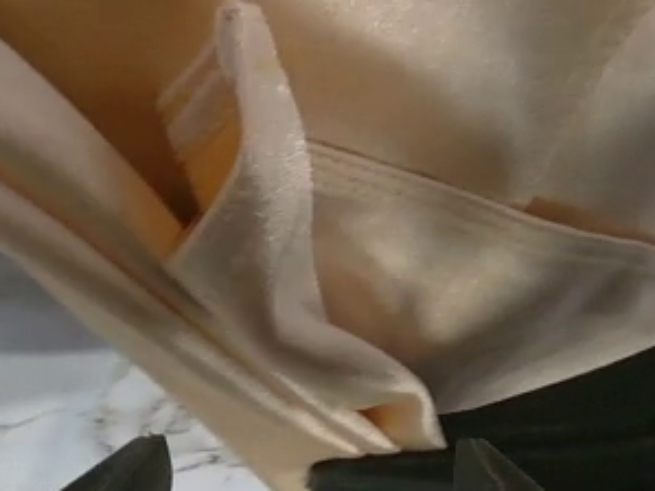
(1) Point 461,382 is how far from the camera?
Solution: 20.9 centimetres
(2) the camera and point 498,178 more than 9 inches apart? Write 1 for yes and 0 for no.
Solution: 0
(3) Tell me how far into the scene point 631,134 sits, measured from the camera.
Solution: 17.9 centimetres
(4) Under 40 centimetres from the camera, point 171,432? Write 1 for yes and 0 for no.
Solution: 1
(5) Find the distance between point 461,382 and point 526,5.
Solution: 9.8 centimetres
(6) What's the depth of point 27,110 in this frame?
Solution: 9.7 centimetres
